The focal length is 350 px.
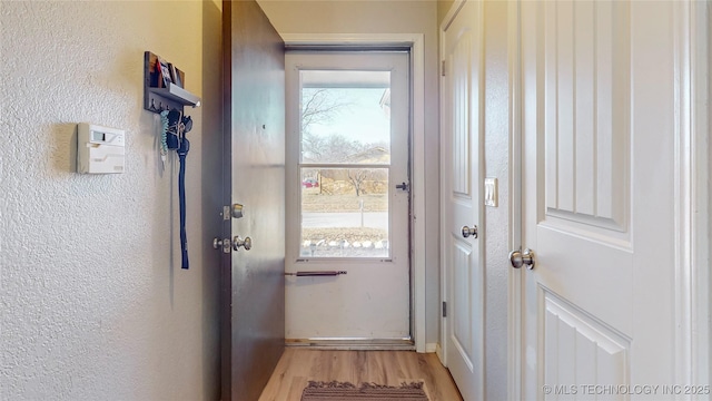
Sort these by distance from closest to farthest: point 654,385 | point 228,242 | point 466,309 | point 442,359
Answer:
point 654,385 < point 228,242 < point 466,309 < point 442,359

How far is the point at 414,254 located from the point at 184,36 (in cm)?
166

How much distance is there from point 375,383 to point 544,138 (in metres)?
1.51

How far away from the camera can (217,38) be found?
1.62 meters

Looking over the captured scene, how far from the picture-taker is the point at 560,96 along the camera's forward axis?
94cm

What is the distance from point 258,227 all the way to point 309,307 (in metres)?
0.83

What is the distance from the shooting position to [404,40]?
2.19 m

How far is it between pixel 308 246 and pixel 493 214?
1.28m

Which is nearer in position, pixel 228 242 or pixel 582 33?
pixel 582 33

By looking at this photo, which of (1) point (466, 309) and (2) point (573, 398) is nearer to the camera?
(2) point (573, 398)

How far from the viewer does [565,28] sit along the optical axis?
2.99 feet

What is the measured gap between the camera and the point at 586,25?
2.72 feet

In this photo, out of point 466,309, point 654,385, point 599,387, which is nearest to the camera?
point 654,385

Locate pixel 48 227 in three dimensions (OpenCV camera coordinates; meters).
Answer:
(-0.65, 0.06, 0.75)

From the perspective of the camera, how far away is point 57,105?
77cm

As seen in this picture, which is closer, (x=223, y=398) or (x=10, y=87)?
(x=10, y=87)

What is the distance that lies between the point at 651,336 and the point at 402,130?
5.91 ft

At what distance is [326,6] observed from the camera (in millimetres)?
2201

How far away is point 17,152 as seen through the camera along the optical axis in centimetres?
68

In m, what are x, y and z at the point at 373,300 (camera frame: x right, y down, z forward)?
(0.11, 0.65, 2.31)

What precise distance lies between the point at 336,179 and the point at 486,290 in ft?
3.87

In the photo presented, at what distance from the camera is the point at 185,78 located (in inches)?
52.9

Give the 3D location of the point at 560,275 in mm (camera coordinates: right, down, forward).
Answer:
(548, 201, 949)
